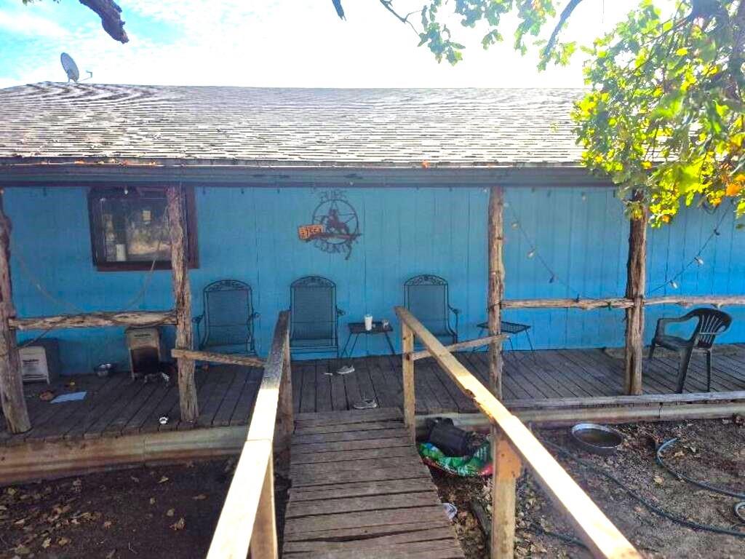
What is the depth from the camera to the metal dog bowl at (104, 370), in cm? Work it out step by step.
Edges: (95, 370), (115, 369)
Physical span across the view ≈ 23.9 cm
Span in the image = √((115 − 95)² + (370 − 369)²) = 20 px
Focal length ≈ 450 px
Depth = focal length × physical span ÷ span in the image = 450 × 23.9 ÷ 20 = 537.8 cm
